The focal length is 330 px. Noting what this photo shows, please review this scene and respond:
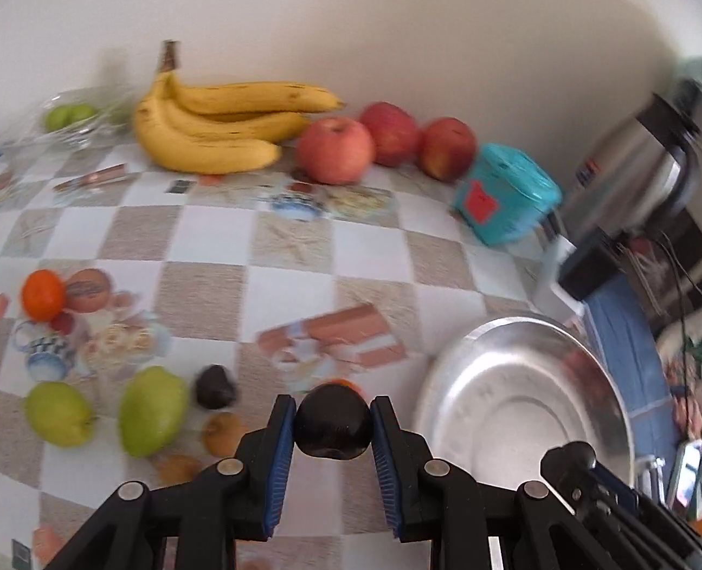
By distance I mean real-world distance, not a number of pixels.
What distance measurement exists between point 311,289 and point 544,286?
22.7 centimetres

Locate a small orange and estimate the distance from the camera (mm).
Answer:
(43, 294), 156 mm

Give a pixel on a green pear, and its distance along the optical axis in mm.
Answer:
(153, 410), 138 mm

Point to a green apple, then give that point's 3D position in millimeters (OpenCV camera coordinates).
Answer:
(56, 413), at (-160, 66, 117)

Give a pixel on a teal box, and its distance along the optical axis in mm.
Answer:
(505, 195), 282 mm

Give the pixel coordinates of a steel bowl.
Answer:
[502,396]

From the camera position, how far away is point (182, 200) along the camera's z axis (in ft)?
0.858

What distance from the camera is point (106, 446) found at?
0.142 meters

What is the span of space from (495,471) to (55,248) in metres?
0.397

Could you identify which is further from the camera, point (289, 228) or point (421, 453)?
point (289, 228)

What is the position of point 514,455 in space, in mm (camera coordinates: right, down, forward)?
(124, 123, 202)

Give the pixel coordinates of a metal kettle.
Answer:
[649,163]

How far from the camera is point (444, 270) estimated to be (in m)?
0.287

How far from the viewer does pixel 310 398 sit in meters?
0.106

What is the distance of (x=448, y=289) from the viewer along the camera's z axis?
27.4cm

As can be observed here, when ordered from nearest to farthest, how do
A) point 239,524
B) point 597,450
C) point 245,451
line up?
point 239,524, point 245,451, point 597,450

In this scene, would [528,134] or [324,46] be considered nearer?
[324,46]

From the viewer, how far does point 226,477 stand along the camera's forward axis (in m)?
0.066

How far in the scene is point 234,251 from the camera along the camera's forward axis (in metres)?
0.243

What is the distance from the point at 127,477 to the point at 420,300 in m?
0.242

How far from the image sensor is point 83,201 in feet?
0.781

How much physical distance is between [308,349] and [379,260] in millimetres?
100

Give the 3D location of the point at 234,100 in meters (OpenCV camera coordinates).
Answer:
(-0.115, -0.194, 0.291)
